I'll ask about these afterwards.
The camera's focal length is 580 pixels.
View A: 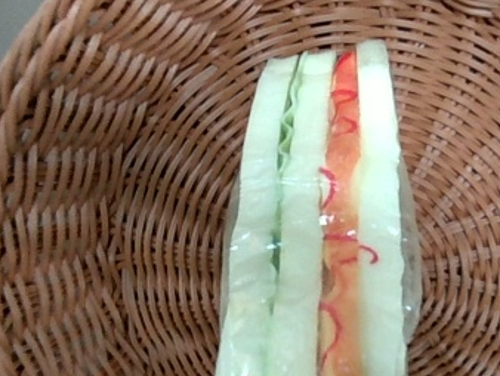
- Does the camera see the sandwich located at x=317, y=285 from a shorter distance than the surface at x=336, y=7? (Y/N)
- Y
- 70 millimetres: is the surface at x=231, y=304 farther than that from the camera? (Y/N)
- Y
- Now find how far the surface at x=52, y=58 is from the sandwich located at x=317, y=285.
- 119 millimetres
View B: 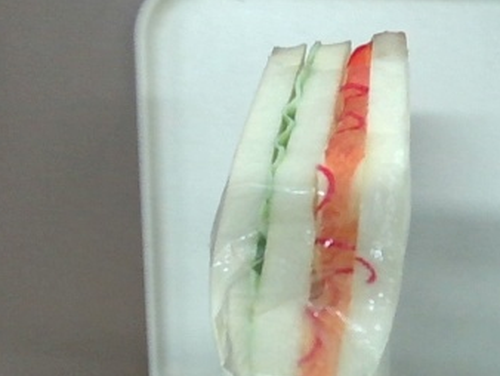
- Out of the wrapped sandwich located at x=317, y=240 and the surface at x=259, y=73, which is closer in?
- The wrapped sandwich located at x=317, y=240
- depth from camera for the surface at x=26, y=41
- 346 millimetres
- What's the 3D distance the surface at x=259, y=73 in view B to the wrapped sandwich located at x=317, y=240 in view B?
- 194 millimetres
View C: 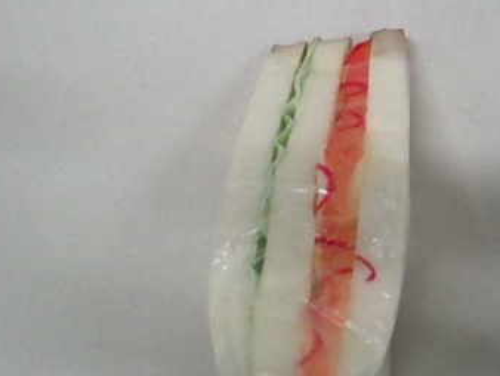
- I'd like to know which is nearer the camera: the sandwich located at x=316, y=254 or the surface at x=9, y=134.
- The sandwich located at x=316, y=254
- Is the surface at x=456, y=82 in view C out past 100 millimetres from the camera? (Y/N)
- Y
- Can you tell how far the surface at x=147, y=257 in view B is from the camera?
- 344 millimetres
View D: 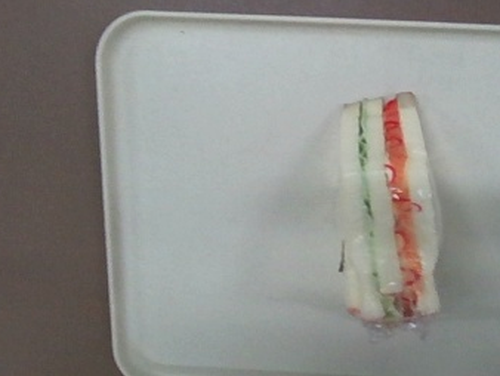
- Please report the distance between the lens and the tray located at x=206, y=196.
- 403 millimetres
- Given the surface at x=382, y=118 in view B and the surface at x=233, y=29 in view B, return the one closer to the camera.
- The surface at x=382, y=118 in view B
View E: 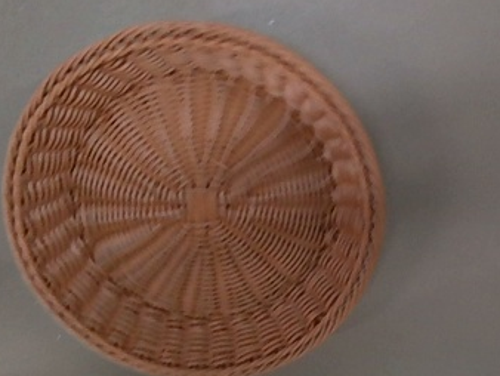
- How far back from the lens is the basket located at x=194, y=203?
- 499 millimetres
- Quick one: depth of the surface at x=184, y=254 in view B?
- 347 millimetres
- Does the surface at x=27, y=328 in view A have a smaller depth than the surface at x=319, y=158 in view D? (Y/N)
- Y
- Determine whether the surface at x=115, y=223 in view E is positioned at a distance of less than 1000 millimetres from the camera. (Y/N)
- Y
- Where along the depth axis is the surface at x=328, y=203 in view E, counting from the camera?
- 491 millimetres
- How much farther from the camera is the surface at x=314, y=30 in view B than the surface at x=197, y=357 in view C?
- 77 millimetres
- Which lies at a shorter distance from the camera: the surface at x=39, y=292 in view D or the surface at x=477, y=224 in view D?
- The surface at x=477, y=224 in view D
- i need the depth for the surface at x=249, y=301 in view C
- 138 millimetres
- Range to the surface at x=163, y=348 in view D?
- 432 millimetres
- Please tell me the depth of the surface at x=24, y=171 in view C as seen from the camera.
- 239 millimetres
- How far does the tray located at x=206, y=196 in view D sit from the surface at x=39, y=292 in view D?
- 149 millimetres
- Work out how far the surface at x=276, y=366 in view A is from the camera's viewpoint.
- 142 millimetres
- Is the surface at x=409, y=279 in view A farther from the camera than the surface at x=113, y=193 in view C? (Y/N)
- N
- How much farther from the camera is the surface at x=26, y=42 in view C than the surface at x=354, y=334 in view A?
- 83 millimetres
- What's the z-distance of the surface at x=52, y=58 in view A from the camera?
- 205 millimetres
